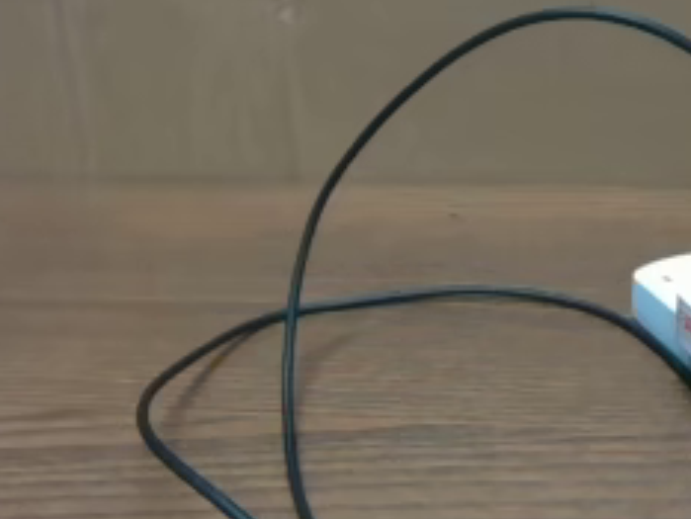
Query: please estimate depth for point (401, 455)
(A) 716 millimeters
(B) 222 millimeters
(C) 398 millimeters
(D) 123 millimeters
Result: C
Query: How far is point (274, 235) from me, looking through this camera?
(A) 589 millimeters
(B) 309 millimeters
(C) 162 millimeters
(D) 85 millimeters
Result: A
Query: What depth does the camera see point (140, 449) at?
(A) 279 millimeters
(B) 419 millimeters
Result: B
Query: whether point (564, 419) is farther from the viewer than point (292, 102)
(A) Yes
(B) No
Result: B
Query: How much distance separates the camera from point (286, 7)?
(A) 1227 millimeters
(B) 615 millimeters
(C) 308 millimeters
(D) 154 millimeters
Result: B
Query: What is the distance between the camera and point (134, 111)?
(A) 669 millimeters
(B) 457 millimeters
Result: A
